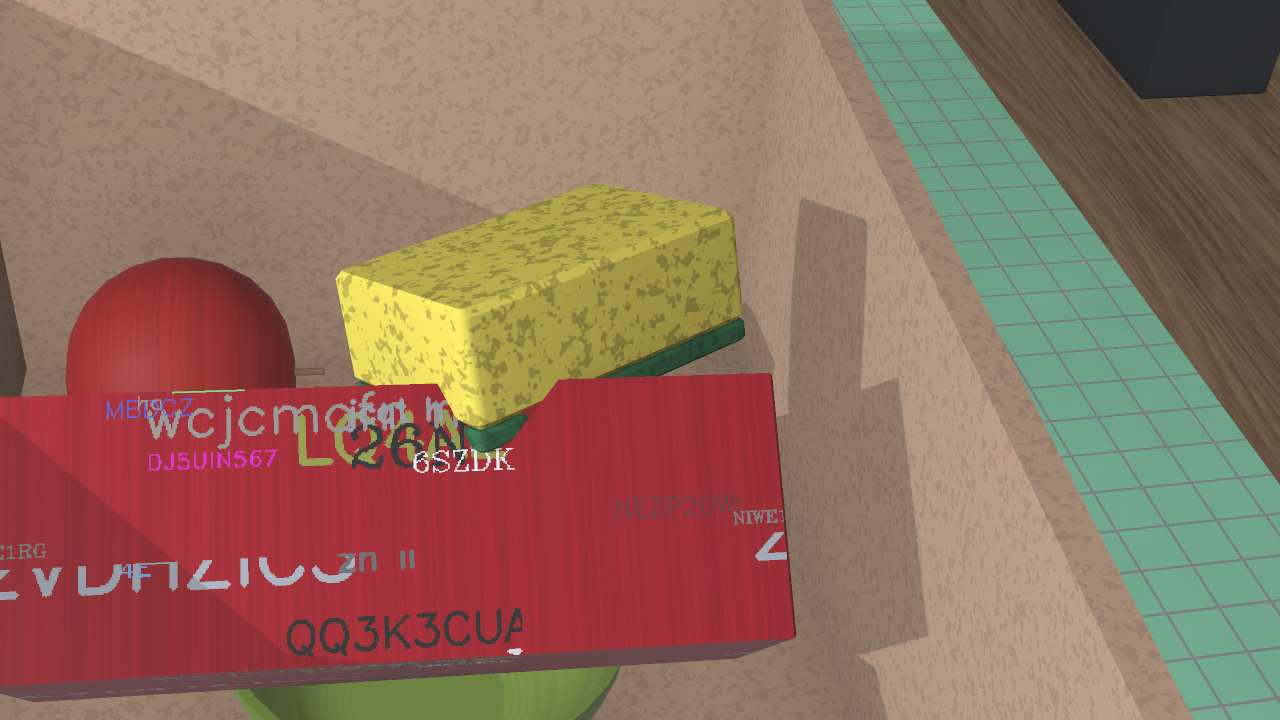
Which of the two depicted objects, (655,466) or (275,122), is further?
(275,122)

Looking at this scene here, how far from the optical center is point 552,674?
52.3cm

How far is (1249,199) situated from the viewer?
6.384ft

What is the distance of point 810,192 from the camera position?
1.815ft

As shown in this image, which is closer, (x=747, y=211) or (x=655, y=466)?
(x=655, y=466)

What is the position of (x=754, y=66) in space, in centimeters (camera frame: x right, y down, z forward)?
(4.2, -10.7, 59.6)

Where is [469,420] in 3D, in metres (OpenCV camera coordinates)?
(-0.043, 0.015, 0.414)

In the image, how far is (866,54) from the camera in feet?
2.916

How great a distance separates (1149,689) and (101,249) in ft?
1.378

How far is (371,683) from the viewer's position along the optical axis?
0.523 metres

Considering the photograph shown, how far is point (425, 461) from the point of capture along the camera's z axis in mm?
415

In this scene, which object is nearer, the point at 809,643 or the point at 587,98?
the point at 809,643

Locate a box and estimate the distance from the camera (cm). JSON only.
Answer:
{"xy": [384, 535], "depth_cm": 40.8}

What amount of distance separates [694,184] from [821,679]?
195mm

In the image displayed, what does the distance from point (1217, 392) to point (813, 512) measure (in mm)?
1210

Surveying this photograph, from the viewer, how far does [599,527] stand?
0.417 meters

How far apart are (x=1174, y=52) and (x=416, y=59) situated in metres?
1.704

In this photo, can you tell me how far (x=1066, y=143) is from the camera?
2.014m
